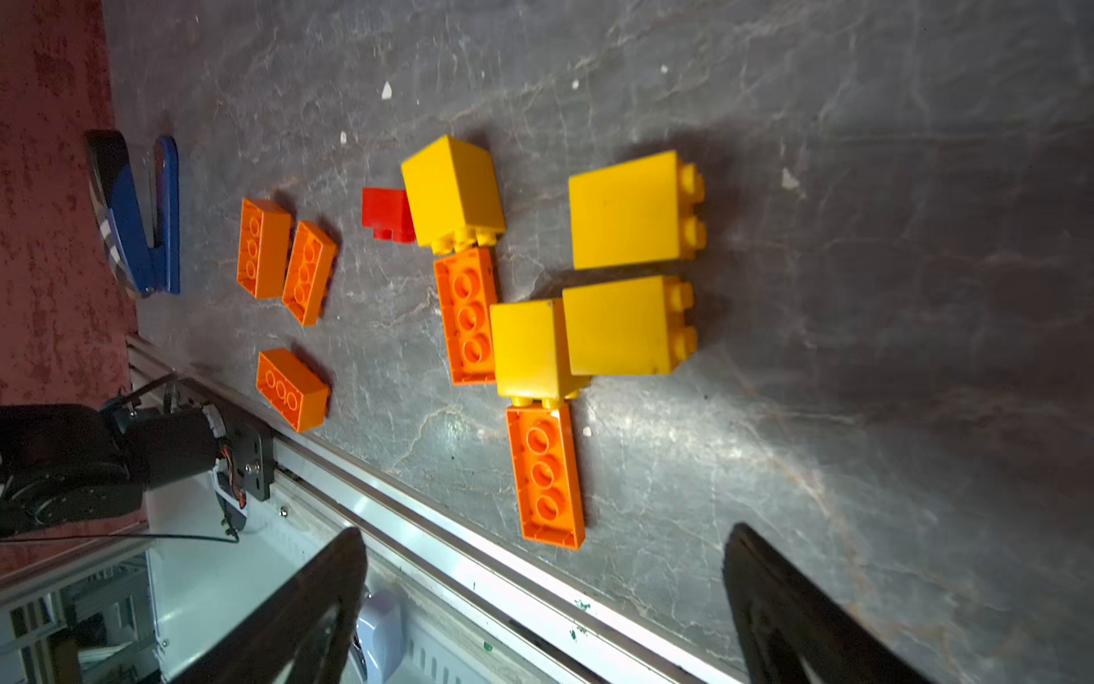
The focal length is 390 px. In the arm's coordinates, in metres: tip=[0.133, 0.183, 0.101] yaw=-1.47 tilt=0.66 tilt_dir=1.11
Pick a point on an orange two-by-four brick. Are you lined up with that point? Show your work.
Orange two-by-four brick: at (541, 438)
Spot straight below the gripper: (649, 428)
Gap right in the image: about -0.050 m
Gap up in the image: about -0.012 m
Image right, in the arm's axes = (cos(yaw), sin(yaw)) = (cos(-1.47), sin(-1.47)) = (0.101, -0.995)
Image up, in the arm's axes = (-sin(yaw), cos(yaw)) = (0.995, 0.101)
Move = gap right * image right + gap up * image up = -0.050 * (0.101, -0.995) + (-0.012) * (0.995, 0.101) = (-0.017, 0.049) m
Goal = tip + move = (0.133, 0.183) + (-0.017, 0.049) = (0.116, 0.232) m
Distance to move = sqrt((-0.017)^2 + 0.049^2) = 0.052 m
Lined up (within 0.02 m)? 0.052 >= 0.02, so no
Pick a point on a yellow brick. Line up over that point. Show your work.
Yellow brick: at (628, 336)
Spot straight below the gripper: (649, 428)
Gap right in the image: about 0.001 m
Gap up in the image: about 0.043 m
Image right, in the arm's axes = (cos(yaw), sin(yaw)) = (cos(-1.47), sin(-1.47)) = (0.101, -0.995)
Image up, in the arm's axes = (-sin(yaw), cos(yaw)) = (0.995, 0.101)
Move = gap right * image right + gap up * image up = 0.001 * (0.101, -0.995) + 0.043 * (0.995, 0.101) = (0.043, 0.003) m
Goal = tip + move = (0.133, 0.183) + (0.043, 0.003) = (0.176, 0.186) m
Distance to move = sqrt(0.043^2 + 0.003^2) = 0.043 m
Lined up before the move (within 0.02 m)? 0.043 >= 0.02, so no
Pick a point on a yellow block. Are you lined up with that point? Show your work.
Yellow block: at (632, 203)
Spot straight below the gripper: (649, 428)
Gap right in the image: about 0.001 m
Gap up in the image: about 0.086 m
Image right, in the arm's axes = (cos(yaw), sin(yaw)) = (cos(-1.47), sin(-1.47)) = (0.101, -0.995)
Image up, in the arm's axes = (-sin(yaw), cos(yaw)) = (0.995, 0.101)
Move = gap right * image right + gap up * image up = 0.001 * (0.101, -0.995) + 0.086 * (0.995, 0.101) = (0.086, 0.008) m
Goal = tip + move = (0.133, 0.183) + (0.086, 0.008) = (0.219, 0.191) m
Distance to move = sqrt(0.086^2 + 0.008^2) = 0.086 m
Lined up (within 0.02 m)? 0.086 >= 0.02, so no
